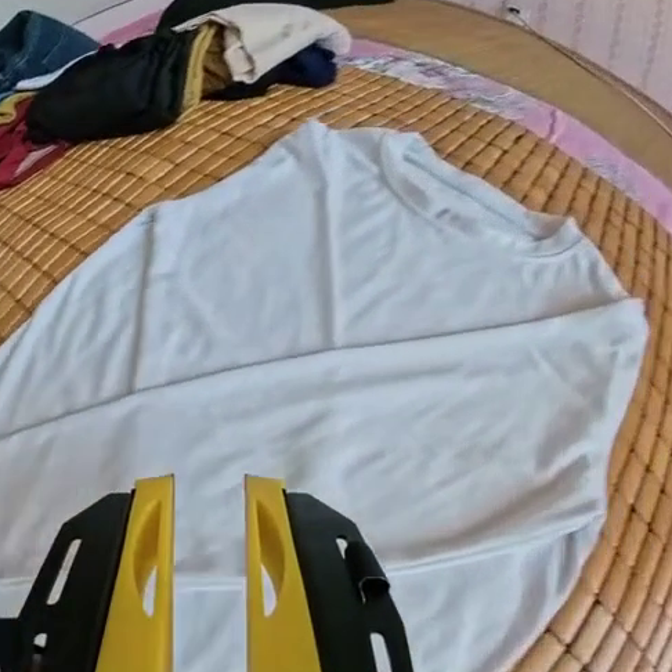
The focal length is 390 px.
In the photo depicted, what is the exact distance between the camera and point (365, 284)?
0.335 meters

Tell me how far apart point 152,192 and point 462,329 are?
1.136ft

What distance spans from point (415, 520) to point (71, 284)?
1.161 ft

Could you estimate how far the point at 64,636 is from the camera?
41 mm

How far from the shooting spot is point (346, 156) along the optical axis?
0.437 meters

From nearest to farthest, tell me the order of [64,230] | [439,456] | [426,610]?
1. [426,610]
2. [439,456]
3. [64,230]

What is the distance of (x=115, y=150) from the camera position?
0.475 metres

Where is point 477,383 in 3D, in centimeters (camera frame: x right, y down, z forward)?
(10.6, 2.9, 29.0)

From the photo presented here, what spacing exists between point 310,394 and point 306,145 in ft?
1.013

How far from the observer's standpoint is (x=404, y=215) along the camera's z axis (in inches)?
15.32

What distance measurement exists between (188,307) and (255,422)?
0.117 metres

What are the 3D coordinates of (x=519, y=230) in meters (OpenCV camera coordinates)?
(0.186, -0.115, 0.390)

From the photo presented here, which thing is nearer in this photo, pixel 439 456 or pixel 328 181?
pixel 439 456

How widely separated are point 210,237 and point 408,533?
0.298m

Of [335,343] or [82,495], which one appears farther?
[335,343]

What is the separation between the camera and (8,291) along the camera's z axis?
1.069ft

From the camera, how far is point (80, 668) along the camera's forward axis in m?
0.037

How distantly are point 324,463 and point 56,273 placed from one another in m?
0.327

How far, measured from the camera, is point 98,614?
0.159 feet

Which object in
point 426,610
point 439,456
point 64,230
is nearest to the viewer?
point 426,610

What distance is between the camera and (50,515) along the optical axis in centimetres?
19.7

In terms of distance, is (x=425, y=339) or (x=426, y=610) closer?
(x=426, y=610)

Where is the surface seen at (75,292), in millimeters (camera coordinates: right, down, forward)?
(-232, -57, 312)
